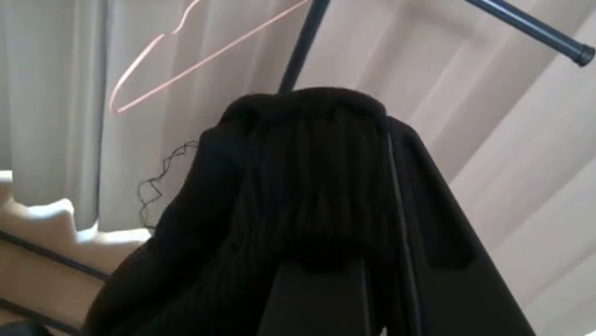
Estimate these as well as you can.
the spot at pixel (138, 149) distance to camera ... 118.3 cm
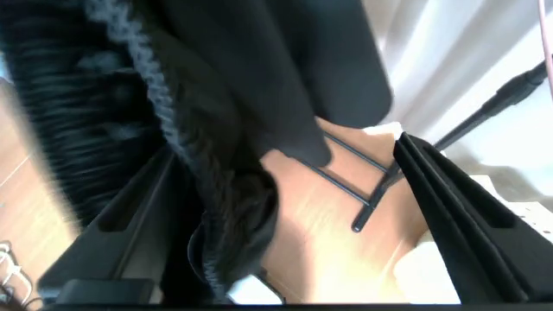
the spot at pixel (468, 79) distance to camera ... 72.7 cm
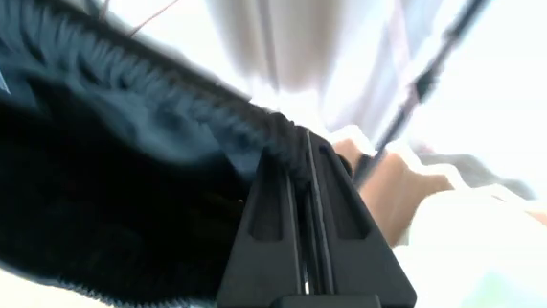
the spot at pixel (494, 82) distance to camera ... 72.7 cm
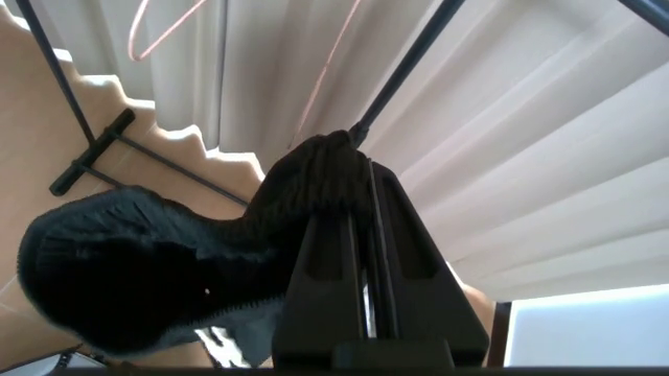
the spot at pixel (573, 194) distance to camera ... 85.8 cm
